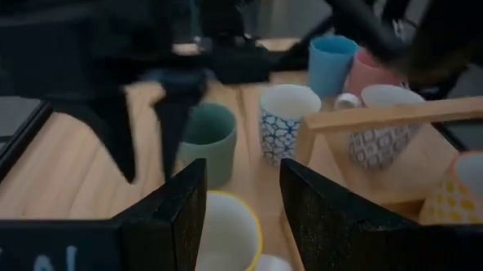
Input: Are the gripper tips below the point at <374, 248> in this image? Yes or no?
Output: no
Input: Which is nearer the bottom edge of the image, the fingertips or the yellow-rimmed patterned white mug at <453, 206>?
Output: the yellow-rimmed patterned white mug at <453, 206>
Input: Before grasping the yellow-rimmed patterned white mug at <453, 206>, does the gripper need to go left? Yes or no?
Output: no
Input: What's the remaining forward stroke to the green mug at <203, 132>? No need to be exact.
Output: roughly 28 centimetres
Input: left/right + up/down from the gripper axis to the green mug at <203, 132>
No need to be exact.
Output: left by 4 centimetres / down by 9 centimetres
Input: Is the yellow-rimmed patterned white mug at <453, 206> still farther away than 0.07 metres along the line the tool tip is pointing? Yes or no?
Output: yes
